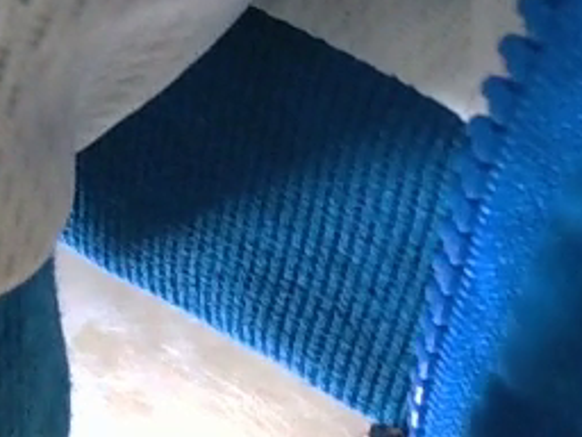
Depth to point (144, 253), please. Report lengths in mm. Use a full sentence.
The camera sees point (144, 253) at a depth of 118 millimetres.

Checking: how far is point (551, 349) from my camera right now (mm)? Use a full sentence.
The estimated depth of point (551, 349) from the camera is 74 millimetres.

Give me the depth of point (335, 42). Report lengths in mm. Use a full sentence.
In this image, the depth of point (335, 42) is roughly 92 millimetres.

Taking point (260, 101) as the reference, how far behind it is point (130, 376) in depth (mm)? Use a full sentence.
The extra depth of point (130, 376) over point (260, 101) is 34 millimetres.

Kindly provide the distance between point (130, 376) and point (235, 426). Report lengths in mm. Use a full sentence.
A string stretched from point (130, 376) to point (235, 426) would measure 19 millimetres.

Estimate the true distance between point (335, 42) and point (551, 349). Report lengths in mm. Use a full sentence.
The distance of point (335, 42) from point (551, 349) is about 38 millimetres.

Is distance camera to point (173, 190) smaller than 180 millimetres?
Yes

